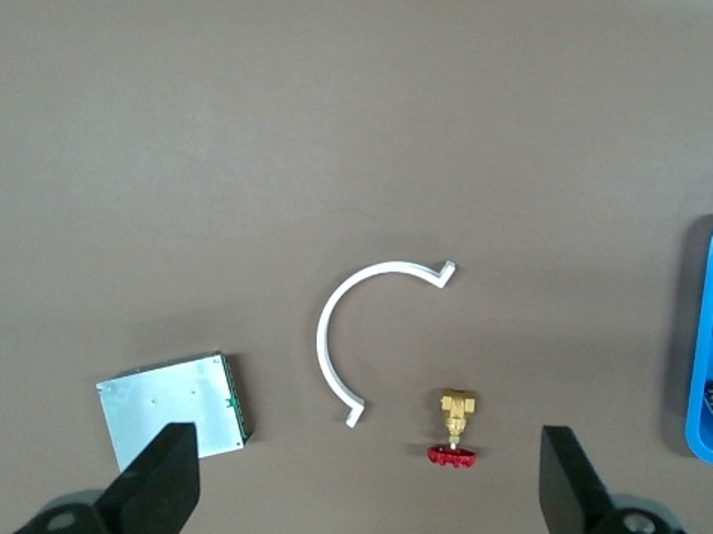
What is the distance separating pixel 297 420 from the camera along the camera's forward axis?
639 mm

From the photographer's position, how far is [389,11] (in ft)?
1.930

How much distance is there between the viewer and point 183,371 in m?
0.603

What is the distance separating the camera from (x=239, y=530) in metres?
0.656

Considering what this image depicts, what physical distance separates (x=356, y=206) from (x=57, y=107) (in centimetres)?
32.8

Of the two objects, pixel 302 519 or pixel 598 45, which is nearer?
pixel 598 45

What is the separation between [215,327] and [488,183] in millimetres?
327

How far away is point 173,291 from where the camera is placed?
0.635 meters

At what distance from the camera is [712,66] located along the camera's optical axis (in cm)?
56.8

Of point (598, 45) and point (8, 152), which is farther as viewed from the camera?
point (8, 152)

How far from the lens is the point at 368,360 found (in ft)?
2.054

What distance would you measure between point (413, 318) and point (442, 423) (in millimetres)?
118

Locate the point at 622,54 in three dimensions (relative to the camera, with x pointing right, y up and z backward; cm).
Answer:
(27.7, 22.2, -57.4)

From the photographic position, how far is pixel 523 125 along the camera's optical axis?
0.590 meters

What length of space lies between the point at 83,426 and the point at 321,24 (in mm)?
497

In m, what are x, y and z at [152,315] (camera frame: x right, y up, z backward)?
(-0.215, -0.051, -0.639)

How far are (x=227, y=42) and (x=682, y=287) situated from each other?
21.44 inches

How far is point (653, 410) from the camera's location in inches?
23.96

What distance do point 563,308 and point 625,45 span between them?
28.3cm

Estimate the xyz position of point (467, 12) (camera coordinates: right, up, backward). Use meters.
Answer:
(0.115, 0.264, -0.582)

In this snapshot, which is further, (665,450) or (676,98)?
(665,450)
